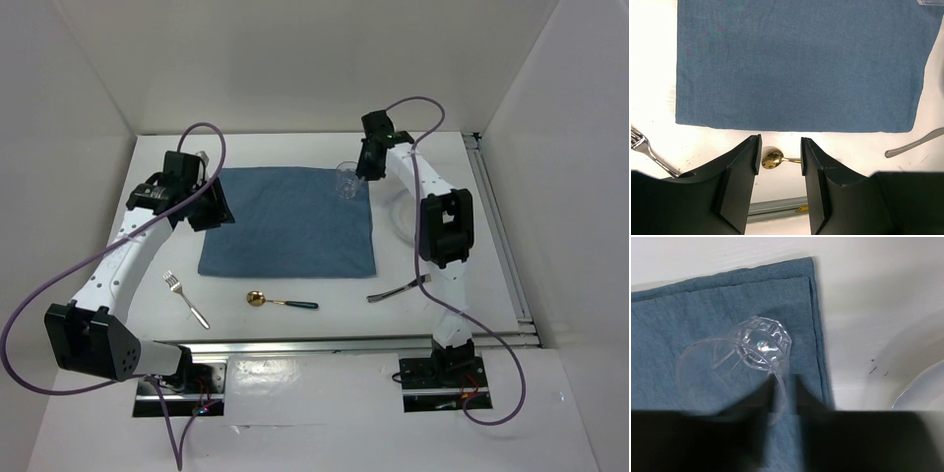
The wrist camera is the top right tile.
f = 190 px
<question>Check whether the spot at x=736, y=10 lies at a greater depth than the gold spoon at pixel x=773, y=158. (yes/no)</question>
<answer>no</answer>
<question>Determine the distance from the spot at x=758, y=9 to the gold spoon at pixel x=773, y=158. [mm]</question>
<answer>242</answer>
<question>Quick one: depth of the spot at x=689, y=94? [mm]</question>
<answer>276</answer>
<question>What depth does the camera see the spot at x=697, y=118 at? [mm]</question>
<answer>286</answer>
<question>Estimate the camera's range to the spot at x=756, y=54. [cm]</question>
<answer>29.2</answer>
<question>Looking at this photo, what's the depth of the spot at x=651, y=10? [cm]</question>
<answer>23.8</answer>
